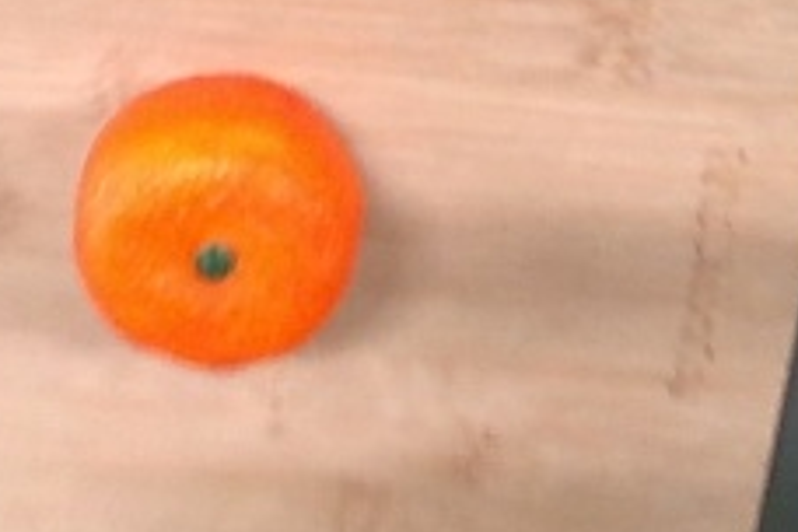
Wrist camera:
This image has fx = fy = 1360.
1. Give me the depth of the orange. Roughly is fine. Don't use digits.
Twelve inches.
